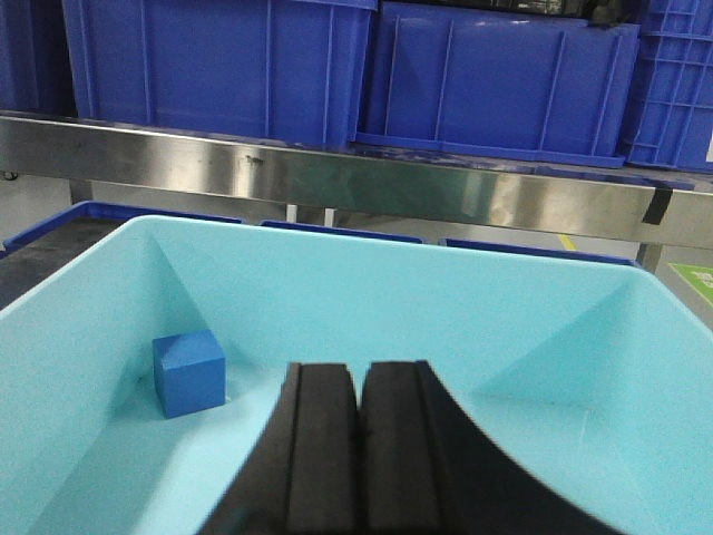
[request] is the camera less than 10 centimeters away from the blue cube located at (191, 373)
Reply YES or NO.
[reply] NO
[request] Please report how much more distance separates the camera from the spot at (533, 412) than from the spot at (660, 396). Give it in centimeters.
[reply] 5.3 centimeters
[request] Estimate the camera's range to the spot at (134, 372). Give it in centimeters.
[reply] 33.7 centimeters
[request] Between the spot at (421, 268) and the spot at (79, 396), which is at greater depth?
[reply] the spot at (421, 268)
[request] checking depth order, the light cyan bin located at (535, 323) or the spot at (113, 76) nearer the camera?
[reply] the light cyan bin located at (535, 323)
[request] Tell me how far into the scene the spot at (56, 310) sits, measured from the camera. Give it in centimeters.
[reply] 26.0 centimeters
[request] How long would a straight line from the blue cube located at (191, 373) to the light cyan bin located at (535, 323) be (centimeters)?
[reply] 21.4 centimeters
